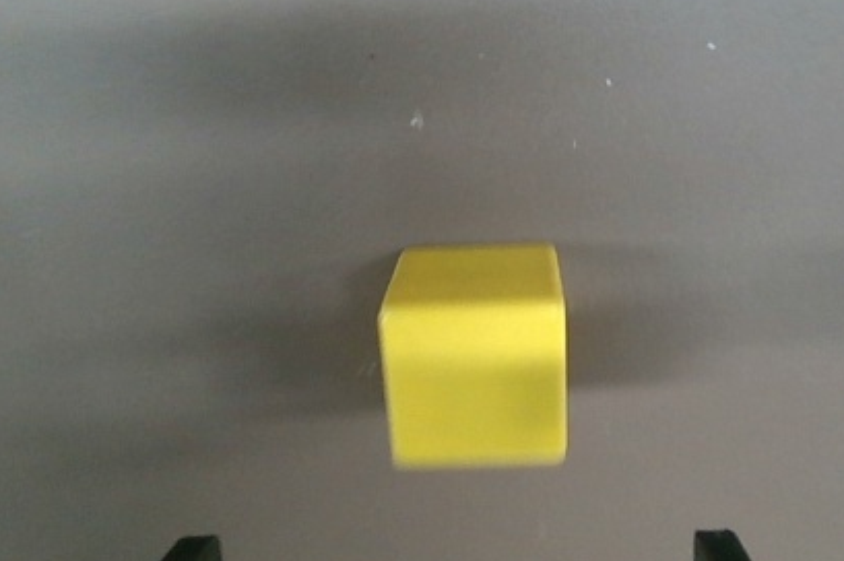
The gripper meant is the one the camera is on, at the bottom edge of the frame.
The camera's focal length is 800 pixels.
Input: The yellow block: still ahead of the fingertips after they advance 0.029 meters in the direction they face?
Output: Yes
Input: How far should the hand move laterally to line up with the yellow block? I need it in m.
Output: right by 0.001
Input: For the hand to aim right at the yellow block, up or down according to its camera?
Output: up
